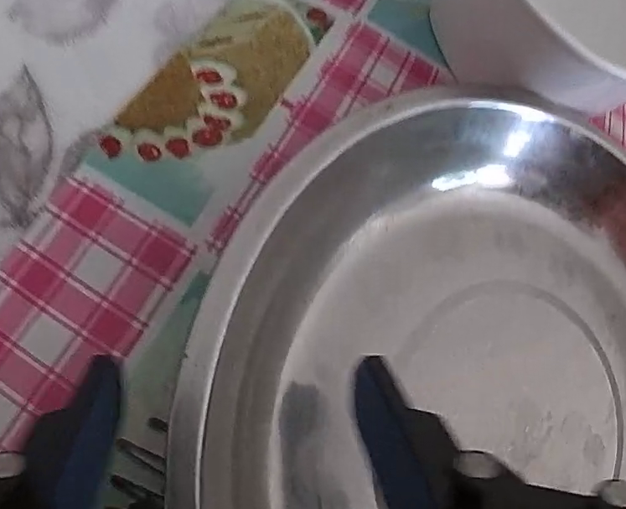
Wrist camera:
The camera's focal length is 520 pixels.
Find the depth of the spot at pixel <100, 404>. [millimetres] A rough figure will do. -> It's roughly 94 mm from the lens.
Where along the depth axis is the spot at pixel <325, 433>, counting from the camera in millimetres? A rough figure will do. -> Maybe 140 mm.
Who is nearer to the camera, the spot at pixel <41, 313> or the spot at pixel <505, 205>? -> Closer: the spot at pixel <41, 313>
